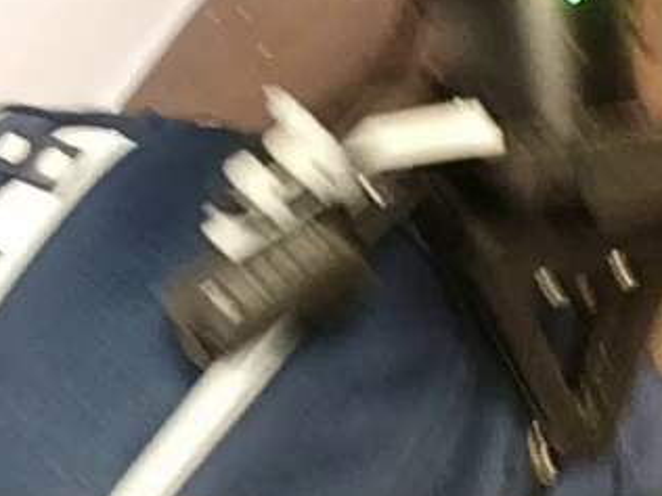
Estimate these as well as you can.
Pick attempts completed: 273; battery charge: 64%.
Question: From where this photo was taken, how far away is the spot at x=72, y=181? (in meters)
Answer: 0.271

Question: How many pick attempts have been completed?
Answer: 273 pick attempts

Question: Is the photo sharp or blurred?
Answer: The photo is blurred, as if the camera was moving.

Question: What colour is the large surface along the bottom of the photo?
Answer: It is blue.

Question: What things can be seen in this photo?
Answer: There is a blue surface, a dark ribbed object with white pieces by it, a white strip, a dark triangular frame and a brown surface.

Question: I want the depth gap: how far behind the spot at pixel x=350, y=446 is the spot at x=139, y=197? (in meters)
Answer: 0.066

